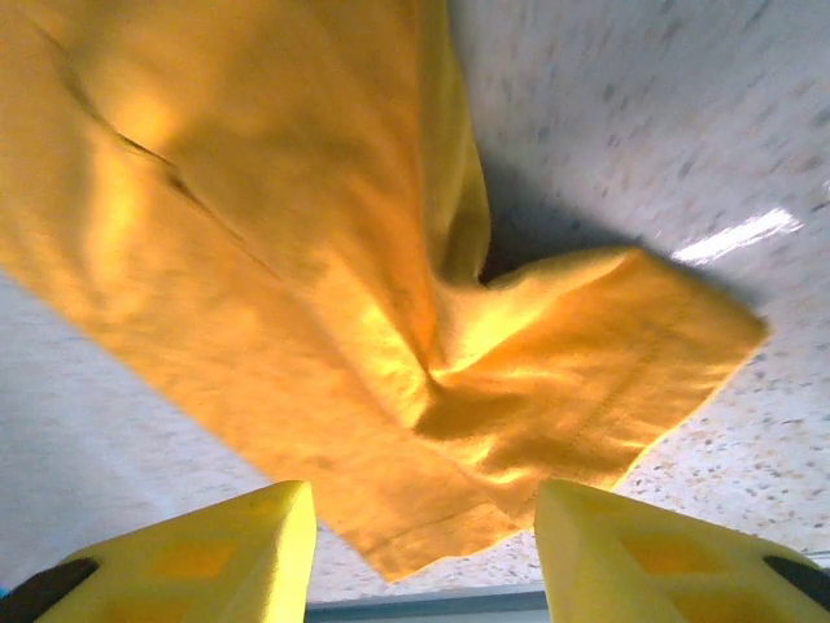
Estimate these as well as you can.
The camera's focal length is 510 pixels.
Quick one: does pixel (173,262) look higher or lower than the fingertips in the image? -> higher
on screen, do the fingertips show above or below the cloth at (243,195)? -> below
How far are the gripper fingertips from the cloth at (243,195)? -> ~0.118 metres
